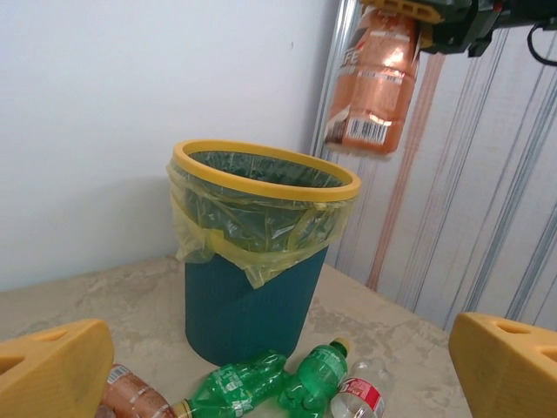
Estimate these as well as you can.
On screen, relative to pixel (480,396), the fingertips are higher.
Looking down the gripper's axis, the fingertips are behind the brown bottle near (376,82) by 19.1 cm.
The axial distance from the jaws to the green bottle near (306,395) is 20.6 cm.
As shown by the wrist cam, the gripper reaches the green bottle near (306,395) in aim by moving down.
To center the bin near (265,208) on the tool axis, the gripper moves 1.3 cm left and 10.1 cm down.
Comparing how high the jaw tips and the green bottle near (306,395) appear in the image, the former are higher.
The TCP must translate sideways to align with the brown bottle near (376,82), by 7.1 cm right.
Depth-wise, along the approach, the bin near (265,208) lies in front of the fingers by 28.0 cm.
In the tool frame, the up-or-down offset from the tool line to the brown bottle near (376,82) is 4.6 cm up.
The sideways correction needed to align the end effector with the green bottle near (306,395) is 3.7 cm right.
